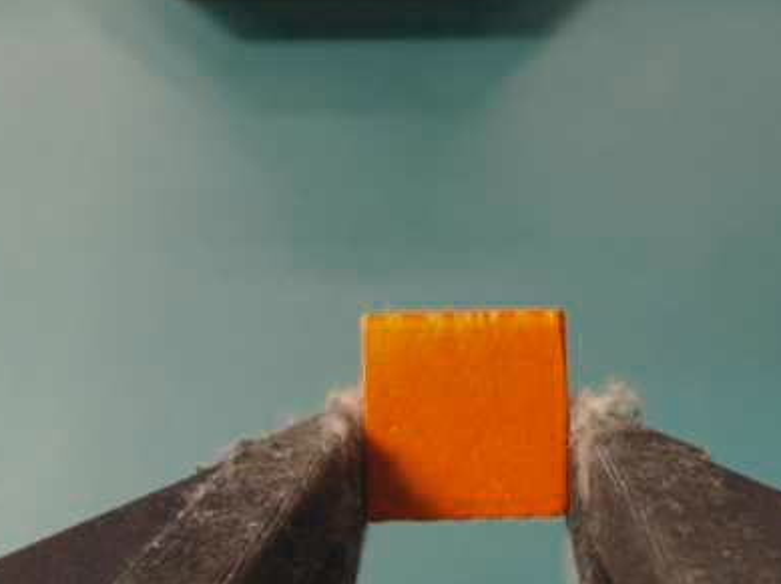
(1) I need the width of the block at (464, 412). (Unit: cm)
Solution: 2.5cm
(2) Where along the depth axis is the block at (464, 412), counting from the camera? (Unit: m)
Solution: 0.155m
